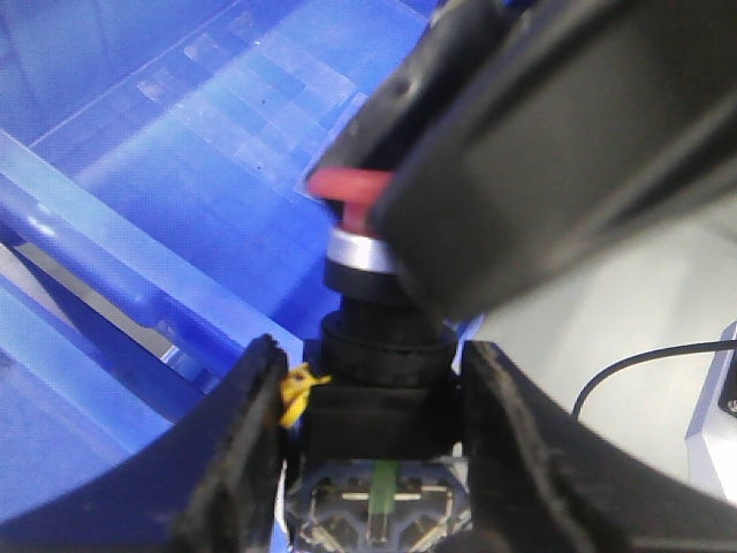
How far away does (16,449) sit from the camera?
325 mm

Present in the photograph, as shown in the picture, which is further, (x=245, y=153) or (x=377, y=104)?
(x=245, y=153)

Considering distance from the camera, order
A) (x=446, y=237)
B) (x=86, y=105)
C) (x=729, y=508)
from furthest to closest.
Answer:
(x=86, y=105) > (x=446, y=237) > (x=729, y=508)

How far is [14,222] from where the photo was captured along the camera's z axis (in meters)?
0.250

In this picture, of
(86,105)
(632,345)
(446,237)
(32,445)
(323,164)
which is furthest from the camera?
(632,345)

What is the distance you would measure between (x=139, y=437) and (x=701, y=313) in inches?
61.25

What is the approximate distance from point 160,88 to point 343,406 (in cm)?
42.4

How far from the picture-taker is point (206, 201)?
0.424 meters

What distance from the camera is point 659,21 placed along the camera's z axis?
0.236 feet

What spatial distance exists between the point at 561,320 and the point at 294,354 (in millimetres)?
1266

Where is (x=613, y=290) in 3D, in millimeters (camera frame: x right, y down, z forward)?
(616, 101, 1436)

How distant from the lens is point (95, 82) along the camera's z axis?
42.9 centimetres

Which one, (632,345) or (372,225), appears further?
(632,345)

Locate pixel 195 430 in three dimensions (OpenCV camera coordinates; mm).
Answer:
(-25, 26, 82)

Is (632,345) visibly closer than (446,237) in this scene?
No

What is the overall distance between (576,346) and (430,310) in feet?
4.428

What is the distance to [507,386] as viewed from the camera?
0.320 ft

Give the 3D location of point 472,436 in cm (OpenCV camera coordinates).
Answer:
(1.9, 3.5, 10.6)

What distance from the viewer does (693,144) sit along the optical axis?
0.074m

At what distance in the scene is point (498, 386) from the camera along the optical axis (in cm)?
9.7

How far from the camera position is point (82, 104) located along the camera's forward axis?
431 millimetres

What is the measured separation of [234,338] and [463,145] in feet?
0.525

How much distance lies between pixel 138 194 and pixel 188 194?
34 mm
